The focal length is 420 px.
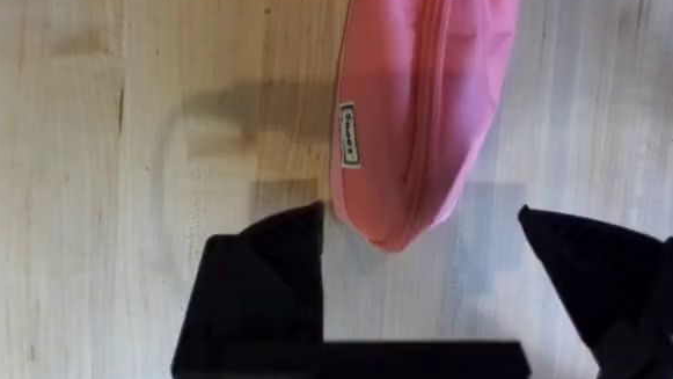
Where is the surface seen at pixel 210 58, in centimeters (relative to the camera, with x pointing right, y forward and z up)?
(-8.4, 28.0, 8.7)

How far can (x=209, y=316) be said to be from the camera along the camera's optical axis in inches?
5.36

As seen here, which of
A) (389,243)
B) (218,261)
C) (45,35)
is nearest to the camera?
(218,261)

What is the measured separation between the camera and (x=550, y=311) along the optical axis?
29.4 cm

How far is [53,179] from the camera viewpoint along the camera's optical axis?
0.278 m

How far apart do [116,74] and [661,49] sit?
1.196 feet

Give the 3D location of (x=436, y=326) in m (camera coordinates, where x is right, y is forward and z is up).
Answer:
(0.068, 0.291, -0.094)

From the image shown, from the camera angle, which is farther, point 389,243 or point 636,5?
point 636,5

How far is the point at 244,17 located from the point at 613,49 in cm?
24.7

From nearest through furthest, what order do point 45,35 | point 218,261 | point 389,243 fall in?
point 218,261 < point 389,243 < point 45,35

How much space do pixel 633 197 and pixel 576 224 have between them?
13.9cm

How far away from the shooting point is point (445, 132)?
0.644 ft

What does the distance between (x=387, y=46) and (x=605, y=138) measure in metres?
0.183

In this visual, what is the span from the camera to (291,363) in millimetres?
113

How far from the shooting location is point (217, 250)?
16.5 centimetres

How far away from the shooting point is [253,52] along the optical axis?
28.1 cm

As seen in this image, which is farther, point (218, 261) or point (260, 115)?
point (260, 115)

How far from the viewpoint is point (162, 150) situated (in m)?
0.280

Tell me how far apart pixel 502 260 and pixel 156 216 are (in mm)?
236

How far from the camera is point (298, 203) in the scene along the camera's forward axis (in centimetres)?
28.5

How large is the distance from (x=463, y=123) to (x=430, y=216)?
46mm

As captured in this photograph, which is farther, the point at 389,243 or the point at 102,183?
the point at 102,183

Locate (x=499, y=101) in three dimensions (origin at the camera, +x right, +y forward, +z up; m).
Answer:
(0.109, 0.287, 0.059)
